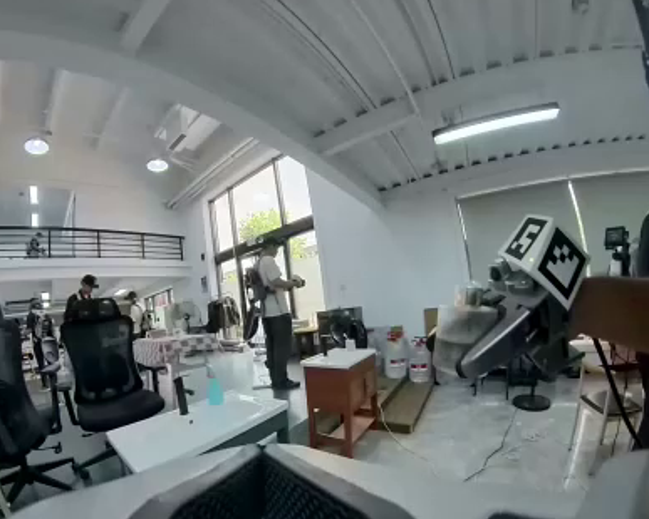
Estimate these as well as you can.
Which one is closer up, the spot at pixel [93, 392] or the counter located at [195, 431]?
The counter located at [195, 431].

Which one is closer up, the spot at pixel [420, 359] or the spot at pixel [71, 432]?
The spot at pixel [71, 432].

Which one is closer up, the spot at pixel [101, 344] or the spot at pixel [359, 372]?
The spot at pixel [101, 344].

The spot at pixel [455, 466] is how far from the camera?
~4.8 ft.

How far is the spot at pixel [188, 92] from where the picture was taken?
~4.7 ft.

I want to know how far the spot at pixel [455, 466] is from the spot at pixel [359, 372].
~3.4 ft.

